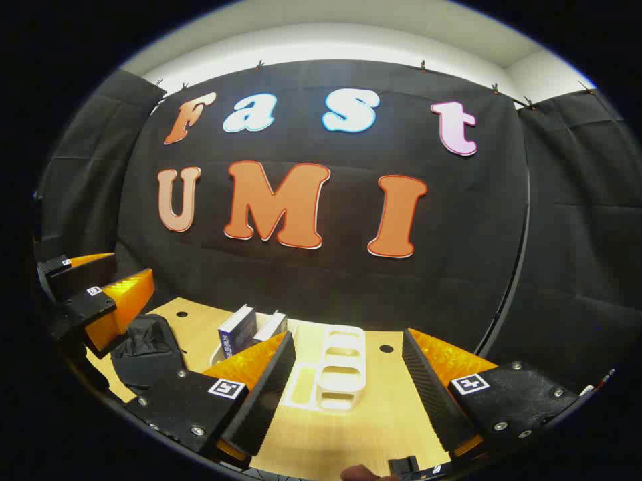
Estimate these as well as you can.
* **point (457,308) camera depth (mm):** 699
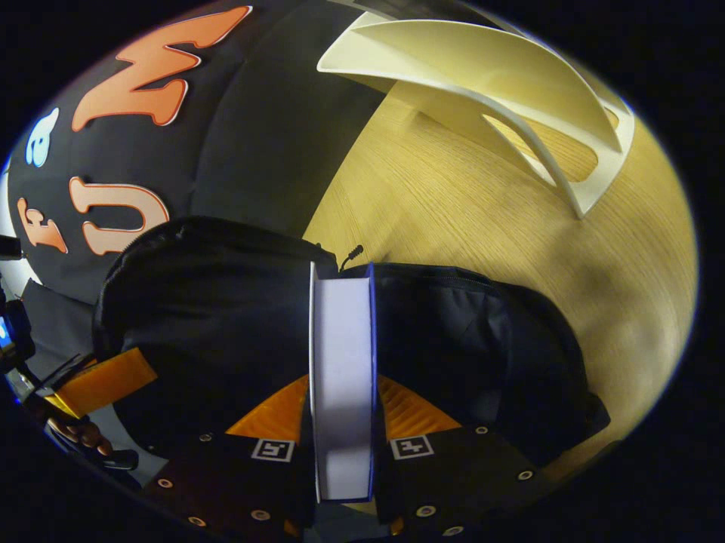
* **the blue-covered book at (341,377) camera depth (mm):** 108
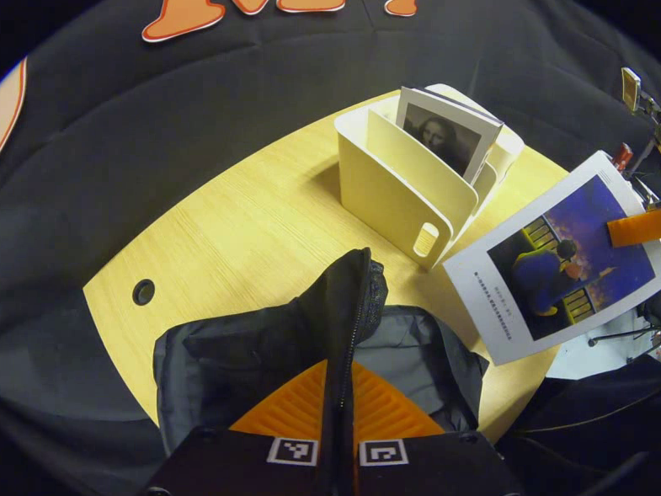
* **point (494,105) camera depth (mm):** 864
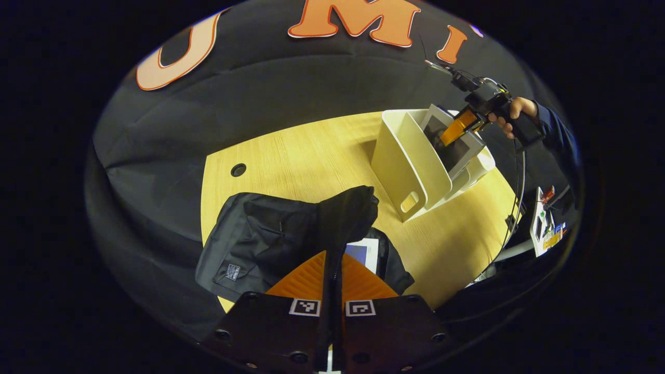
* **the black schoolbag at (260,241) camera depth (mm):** 321
